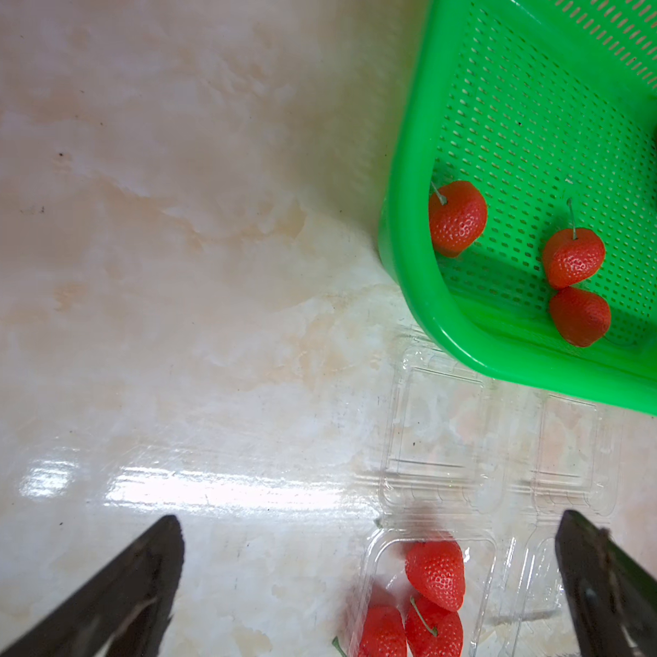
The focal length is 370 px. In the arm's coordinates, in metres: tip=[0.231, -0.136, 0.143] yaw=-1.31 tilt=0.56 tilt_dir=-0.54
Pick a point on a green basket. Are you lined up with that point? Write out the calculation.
Green basket: at (536, 115)
Spot straight below the gripper: (272, 395)
Error right in the picture ≈ 0.192 m
Error up in the picture ≈ 0.175 m
Picture right, in the arm's axes = (cos(yaw), sin(yaw)) = (cos(-1.31), sin(-1.31)) = (0.258, -0.966)
Picture up, in the arm's axes = (-sin(yaw), cos(yaw)) = (0.966, 0.258)
Move = error right × picture right + error up × picture up = 0.192 × (0.258, -0.966) + 0.175 × (0.966, 0.258) = (0.219, -0.140) m
New position = tip + move = (0.231, -0.136) + (0.219, -0.140) = (0.450, -0.276) m
Length of the move = √(0.219² + (-0.140)²) = 0.260 m
Lined up (within 0.02 m)? 0.260 ≥ 0.02, so no
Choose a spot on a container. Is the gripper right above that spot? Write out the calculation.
Container: at (496, 453)
Spot straight below the gripper: (272, 395)
Error right in the picture ≈ 0.171 m
Error up in the picture ≈ -0.062 m
Picture right, in the arm's axes = (cos(yaw), sin(yaw)) = (cos(-1.31), sin(-1.31)) = (0.258, -0.966)
Picture up, in the arm's axes = (-sin(yaw), cos(yaw)) = (0.966, 0.258)
Move = error right × picture right + error up × picture up = 0.171 × (0.258, -0.966) + (-0.062) × (0.966, 0.258) = (-0.016, -0.181) m
New position = tip + move = (0.231, -0.136) + (-0.016, -0.181) = (0.215, -0.317) m
Length of the move = √((-0.016)² + (-0.181)²) = 0.182 m
Lined up (within 0.02 m)? 0.182 ≥ 0.02, so no
